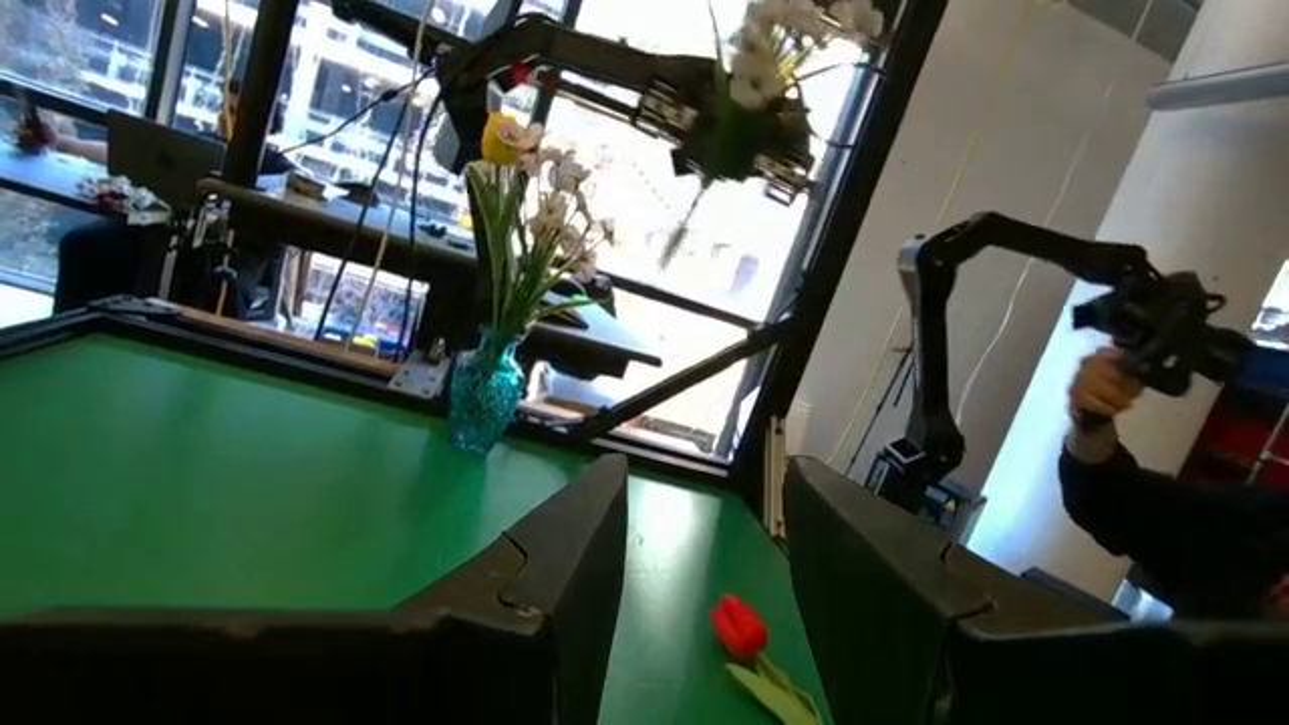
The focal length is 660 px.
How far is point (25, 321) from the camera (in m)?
0.61
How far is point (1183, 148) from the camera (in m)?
2.84
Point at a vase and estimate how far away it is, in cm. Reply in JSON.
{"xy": [486, 391], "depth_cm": 71.8}
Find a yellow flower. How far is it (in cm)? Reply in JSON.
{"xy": [512, 139], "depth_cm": 67.8}
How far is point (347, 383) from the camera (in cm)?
75.4
